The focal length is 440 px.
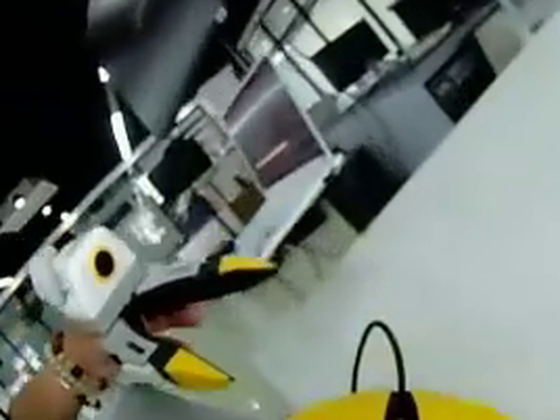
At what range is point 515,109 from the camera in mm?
666

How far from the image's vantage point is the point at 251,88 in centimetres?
87.0

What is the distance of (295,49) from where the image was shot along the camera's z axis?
521.4cm

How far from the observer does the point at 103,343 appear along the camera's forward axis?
337mm

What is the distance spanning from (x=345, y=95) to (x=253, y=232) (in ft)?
7.342

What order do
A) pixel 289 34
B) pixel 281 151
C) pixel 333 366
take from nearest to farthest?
pixel 333 366, pixel 281 151, pixel 289 34

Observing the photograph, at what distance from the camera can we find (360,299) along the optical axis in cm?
57.2

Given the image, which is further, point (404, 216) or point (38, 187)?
point (38, 187)

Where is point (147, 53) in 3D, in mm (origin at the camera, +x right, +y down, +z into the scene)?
(-283, -303, 832)

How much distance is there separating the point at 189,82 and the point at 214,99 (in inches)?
201.58

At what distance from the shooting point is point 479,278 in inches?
15.89

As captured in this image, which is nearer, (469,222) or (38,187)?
(469,222)

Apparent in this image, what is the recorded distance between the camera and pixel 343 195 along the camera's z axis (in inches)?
128.83

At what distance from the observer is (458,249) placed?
0.476 meters

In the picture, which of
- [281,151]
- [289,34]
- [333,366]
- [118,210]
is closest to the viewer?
[333,366]

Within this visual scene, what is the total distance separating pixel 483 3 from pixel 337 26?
2.461 metres

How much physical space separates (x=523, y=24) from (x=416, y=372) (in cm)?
186.5

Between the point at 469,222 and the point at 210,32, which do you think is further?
the point at 210,32

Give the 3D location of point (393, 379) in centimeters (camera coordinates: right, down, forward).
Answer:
(10.0, 16.2, 38.7)

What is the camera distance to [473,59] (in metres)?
2.229

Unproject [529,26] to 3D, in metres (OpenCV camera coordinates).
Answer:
(1.091, -0.837, 1.627)

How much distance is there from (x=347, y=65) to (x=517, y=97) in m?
2.285

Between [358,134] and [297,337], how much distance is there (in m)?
2.258
